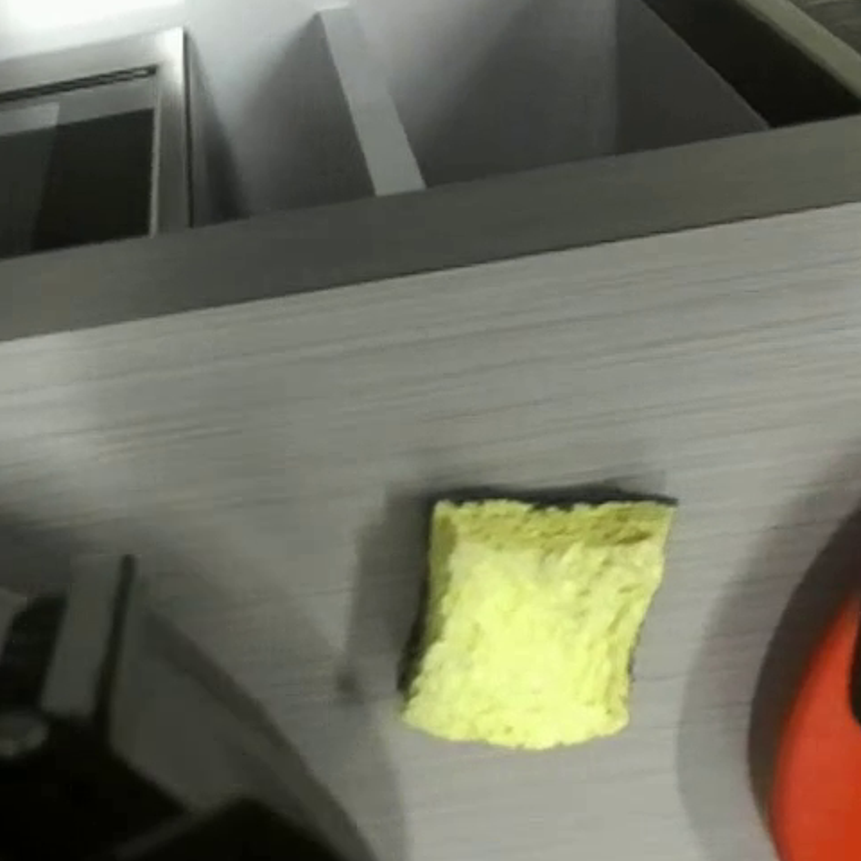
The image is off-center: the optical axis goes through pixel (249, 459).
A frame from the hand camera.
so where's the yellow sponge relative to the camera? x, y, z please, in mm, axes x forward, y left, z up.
293, -67, -38
